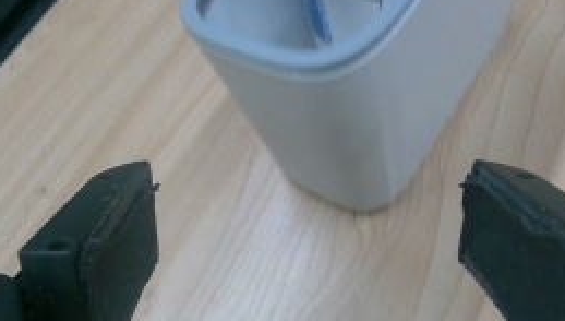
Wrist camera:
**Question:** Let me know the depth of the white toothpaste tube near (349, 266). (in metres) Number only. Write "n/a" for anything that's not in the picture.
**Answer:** n/a

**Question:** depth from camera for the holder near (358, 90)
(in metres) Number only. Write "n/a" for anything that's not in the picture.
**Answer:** 0.144

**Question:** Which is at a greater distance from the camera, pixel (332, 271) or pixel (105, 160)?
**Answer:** pixel (105, 160)

